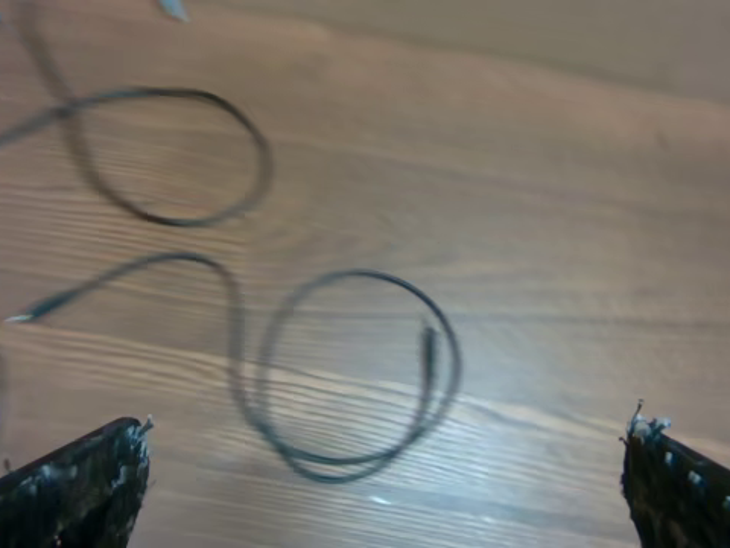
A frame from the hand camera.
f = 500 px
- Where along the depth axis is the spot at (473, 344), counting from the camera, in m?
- 0.397 metres.
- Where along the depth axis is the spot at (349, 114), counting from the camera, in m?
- 0.490 metres.
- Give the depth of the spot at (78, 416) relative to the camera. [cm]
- 36.3 centimetres.
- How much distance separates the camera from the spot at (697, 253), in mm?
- 442 millimetres.
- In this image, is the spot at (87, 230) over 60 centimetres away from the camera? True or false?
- False.
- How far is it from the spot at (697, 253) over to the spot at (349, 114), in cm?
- 35.7 centimetres.
